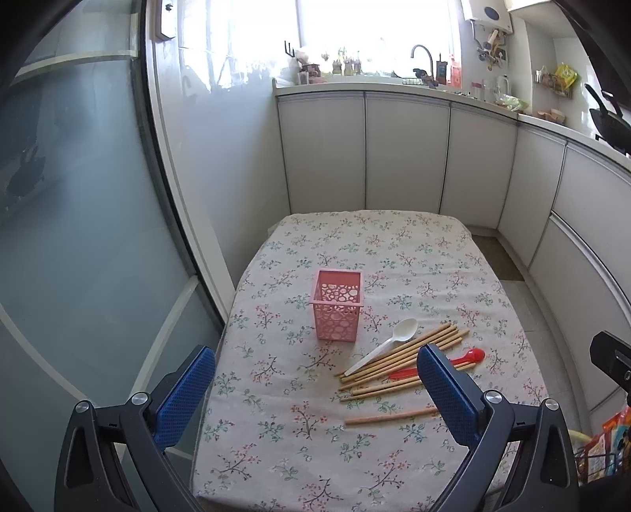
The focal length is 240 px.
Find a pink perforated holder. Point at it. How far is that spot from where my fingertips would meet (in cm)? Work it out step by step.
Where the fingertips would meet: pixel (316, 340), depth: about 13.1 cm
Pink perforated holder: pixel (338, 290), depth: about 42.1 cm
Ahead = object depth - fingertip depth = 42.1 - 13.1 = 29.0 cm
Right of the fingertips: about 3.8 cm
Down from the fingertips: about -1.0 cm
Distance = sqrt(ahead^2 + right^2 + down^2) = sqrt(29.0^2 + 3.8^2 + (-1.0)^2) = 29.3 cm
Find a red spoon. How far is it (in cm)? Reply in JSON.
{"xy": [476, 354], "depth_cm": 35.0}
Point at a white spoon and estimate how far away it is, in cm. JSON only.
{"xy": [406, 327], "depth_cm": 41.1}
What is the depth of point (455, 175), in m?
1.001
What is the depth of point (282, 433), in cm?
29.1
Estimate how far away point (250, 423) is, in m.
0.301
